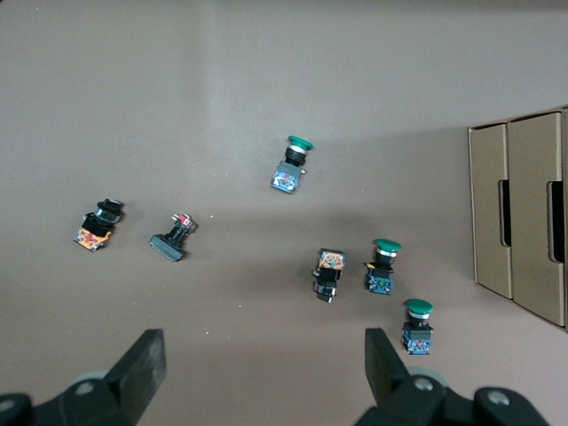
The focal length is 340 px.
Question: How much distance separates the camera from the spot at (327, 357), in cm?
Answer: 54.4 centimetres

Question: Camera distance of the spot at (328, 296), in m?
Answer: 0.509 metres

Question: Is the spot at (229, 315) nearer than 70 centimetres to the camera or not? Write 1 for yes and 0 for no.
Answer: 1

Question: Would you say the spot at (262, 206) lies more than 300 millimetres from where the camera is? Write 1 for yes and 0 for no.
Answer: 1

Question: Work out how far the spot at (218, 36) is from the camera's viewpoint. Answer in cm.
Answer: 48.7 centimetres

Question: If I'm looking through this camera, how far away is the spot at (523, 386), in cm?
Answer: 55.9 centimetres

